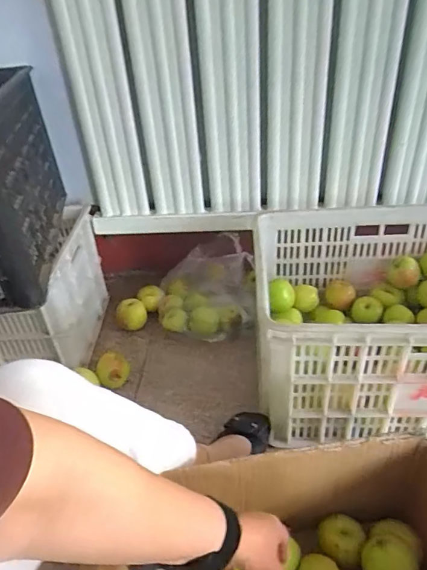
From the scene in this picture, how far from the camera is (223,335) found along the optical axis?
1.01 metres

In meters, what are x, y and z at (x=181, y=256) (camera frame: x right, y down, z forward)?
(-0.088, -0.077, 1.174)

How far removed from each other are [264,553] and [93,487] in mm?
231

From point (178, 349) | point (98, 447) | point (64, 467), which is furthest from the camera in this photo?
point (178, 349)

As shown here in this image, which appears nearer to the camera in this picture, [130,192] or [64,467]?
[64,467]

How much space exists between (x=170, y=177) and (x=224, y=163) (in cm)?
51.5

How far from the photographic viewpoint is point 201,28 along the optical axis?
116.1 centimetres

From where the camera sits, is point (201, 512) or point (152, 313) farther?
point (152, 313)

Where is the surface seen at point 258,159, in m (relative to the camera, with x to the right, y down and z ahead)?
(0.158, -0.441, 1.510)

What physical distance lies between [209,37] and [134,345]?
84.9 cm

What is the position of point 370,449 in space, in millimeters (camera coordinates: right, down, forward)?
(196, 206, 537)

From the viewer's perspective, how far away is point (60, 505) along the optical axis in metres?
0.28

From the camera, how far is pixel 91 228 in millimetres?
1084

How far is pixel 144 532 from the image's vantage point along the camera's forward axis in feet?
1.03

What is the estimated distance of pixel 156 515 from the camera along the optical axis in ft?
1.05

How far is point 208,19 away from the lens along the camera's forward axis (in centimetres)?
112.4

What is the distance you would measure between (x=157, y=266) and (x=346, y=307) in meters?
0.55

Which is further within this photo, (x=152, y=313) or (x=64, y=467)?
(x=152, y=313)

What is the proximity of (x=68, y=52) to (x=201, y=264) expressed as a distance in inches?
22.91

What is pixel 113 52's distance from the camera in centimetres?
100.0

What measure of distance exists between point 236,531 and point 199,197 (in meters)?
0.83

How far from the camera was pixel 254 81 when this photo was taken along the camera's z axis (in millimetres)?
1260

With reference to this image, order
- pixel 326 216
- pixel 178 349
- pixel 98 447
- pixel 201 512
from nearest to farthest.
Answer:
pixel 98 447 → pixel 201 512 → pixel 326 216 → pixel 178 349
